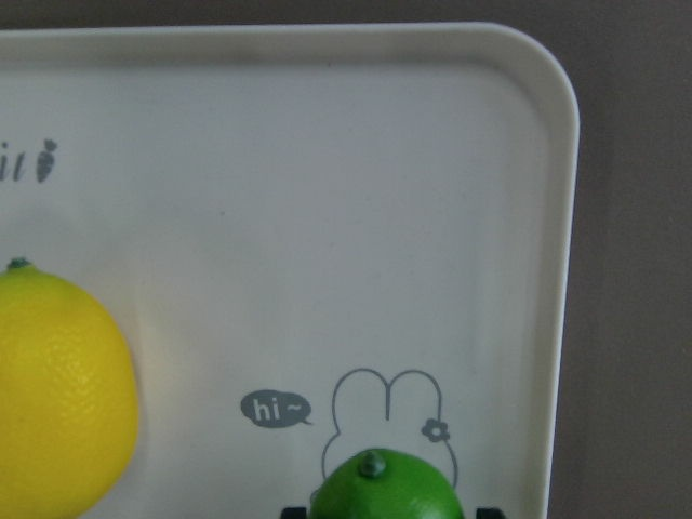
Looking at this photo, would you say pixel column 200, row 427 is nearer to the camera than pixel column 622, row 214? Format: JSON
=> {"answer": false}
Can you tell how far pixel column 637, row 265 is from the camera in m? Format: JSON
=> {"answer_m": 0.179}
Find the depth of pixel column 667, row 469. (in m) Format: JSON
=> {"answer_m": 0.189}
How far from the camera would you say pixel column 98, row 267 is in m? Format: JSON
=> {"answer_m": 0.201}
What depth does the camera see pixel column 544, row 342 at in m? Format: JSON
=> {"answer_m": 0.185}
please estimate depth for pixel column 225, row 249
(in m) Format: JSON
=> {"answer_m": 0.194}
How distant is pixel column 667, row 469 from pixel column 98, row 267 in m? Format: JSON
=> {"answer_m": 0.234}
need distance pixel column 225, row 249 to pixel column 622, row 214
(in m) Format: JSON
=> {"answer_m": 0.146}
